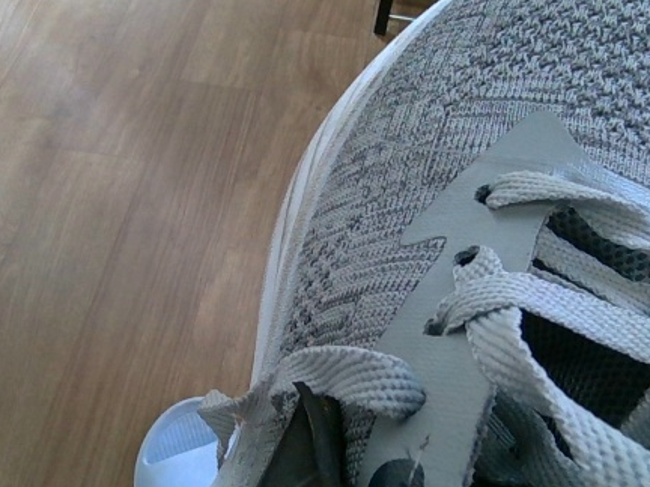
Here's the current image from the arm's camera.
From where the picture was taken, the raised twin at column 555, row 86 is about 12.5 cm away.
Taking depth into account, the raised twin at column 555, row 86 and point column 98, row 223 are 59.0 cm apart.
Looking through the camera, point column 620, row 453 is about 7.1 cm away.
